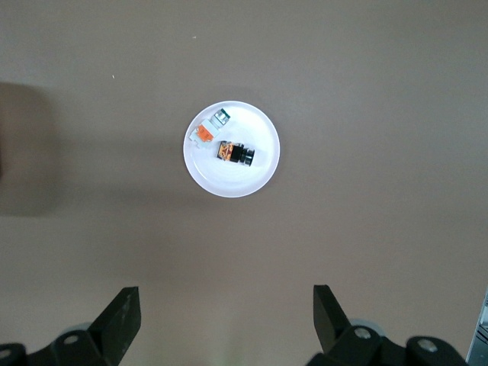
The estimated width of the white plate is 185 mm.
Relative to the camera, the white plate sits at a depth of 589 mm.
